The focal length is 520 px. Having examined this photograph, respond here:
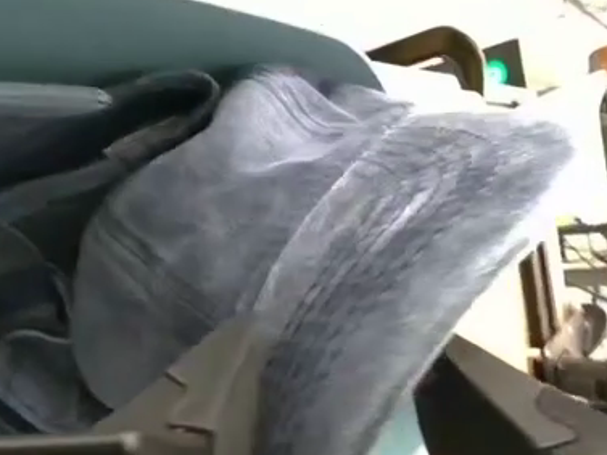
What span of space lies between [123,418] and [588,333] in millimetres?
855

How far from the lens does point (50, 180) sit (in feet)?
0.565

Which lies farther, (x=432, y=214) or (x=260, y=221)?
(x=260, y=221)

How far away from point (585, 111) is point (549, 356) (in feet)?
1.133

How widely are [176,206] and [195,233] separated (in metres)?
0.013

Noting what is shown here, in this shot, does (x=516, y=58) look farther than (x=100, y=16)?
Yes

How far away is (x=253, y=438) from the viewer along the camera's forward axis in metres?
0.089

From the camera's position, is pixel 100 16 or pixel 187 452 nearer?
pixel 187 452

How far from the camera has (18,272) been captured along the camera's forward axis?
0.606 ft

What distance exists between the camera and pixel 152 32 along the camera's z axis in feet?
0.529

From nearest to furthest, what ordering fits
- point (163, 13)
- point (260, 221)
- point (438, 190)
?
point (438, 190) → point (260, 221) → point (163, 13)

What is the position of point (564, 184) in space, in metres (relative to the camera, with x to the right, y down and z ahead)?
(0.046, -0.008, 0.092)

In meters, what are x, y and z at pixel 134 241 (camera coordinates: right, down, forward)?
(-0.046, 0.004, 0.141)

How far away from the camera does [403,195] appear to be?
0.100 m

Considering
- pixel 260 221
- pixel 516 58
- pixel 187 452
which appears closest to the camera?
pixel 187 452

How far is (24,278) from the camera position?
0.607 ft

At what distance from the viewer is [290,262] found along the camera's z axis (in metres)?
0.102

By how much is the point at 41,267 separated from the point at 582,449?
179 mm

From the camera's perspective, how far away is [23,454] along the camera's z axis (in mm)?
34

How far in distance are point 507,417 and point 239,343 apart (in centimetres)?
4.3

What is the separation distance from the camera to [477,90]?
1.790 feet

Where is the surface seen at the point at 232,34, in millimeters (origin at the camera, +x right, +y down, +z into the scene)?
(-23, -63, 174)

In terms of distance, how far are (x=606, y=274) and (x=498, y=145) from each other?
5.638 ft
